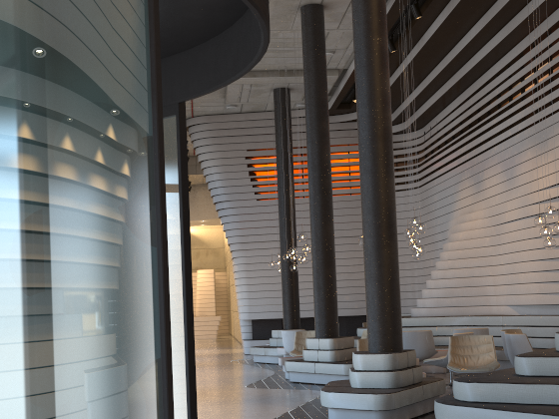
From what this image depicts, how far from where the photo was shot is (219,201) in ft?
74.3

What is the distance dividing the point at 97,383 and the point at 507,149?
13.5 m

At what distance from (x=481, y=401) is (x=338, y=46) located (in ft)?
35.6

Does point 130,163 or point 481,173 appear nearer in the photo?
point 130,163

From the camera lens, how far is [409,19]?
1545cm

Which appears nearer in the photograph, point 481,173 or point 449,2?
point 449,2

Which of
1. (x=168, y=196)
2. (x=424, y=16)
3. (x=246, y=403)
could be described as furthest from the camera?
(x=424, y=16)

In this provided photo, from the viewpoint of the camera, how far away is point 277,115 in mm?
19469

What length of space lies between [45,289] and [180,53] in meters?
2.79

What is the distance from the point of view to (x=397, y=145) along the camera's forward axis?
73.0 feet

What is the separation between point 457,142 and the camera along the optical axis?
1866 centimetres

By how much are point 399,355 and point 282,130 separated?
35.5ft

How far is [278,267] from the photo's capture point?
817 inches

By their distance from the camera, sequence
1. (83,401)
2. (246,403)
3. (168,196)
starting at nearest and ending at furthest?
(83,401) < (168,196) < (246,403)

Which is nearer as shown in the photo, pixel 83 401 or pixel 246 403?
pixel 83 401

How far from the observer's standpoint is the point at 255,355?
1924 centimetres

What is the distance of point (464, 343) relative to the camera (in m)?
11.5

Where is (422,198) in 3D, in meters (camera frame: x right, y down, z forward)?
(3.41, -0.26, 21.05)

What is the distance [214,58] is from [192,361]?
5.52 feet

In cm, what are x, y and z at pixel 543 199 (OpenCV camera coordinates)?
(410, -16, 1376)

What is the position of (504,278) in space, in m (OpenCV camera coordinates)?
(3.96, 1.23, 15.50)

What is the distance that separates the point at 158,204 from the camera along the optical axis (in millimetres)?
2761

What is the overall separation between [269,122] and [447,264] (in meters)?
7.20
